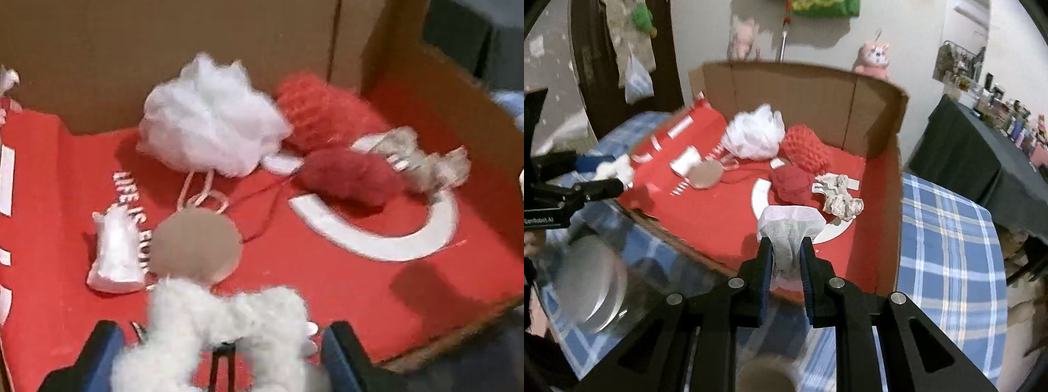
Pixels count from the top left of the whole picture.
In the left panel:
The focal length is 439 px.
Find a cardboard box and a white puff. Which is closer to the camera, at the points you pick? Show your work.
Cardboard box: at (163, 38), depth ≈ 30.8 cm
White puff: at (210, 123), depth ≈ 26.7 cm
Depths: 26.7 < 30.8
Closer: white puff
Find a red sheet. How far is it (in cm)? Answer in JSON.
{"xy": [365, 287], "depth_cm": 24.9}
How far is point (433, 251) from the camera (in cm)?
27.3
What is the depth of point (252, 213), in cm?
28.6
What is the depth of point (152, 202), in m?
0.293
